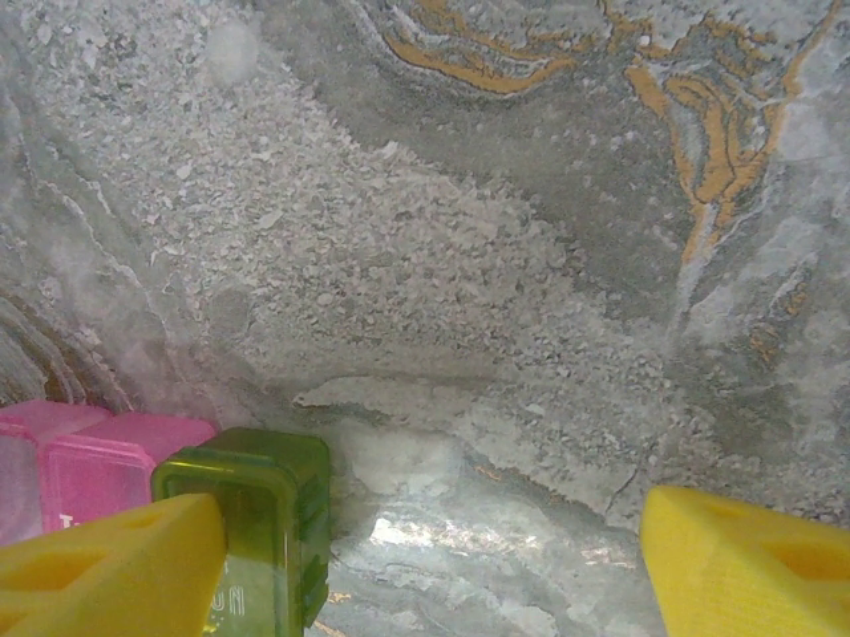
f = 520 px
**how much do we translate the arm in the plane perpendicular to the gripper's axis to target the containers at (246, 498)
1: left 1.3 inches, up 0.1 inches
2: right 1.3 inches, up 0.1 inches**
1

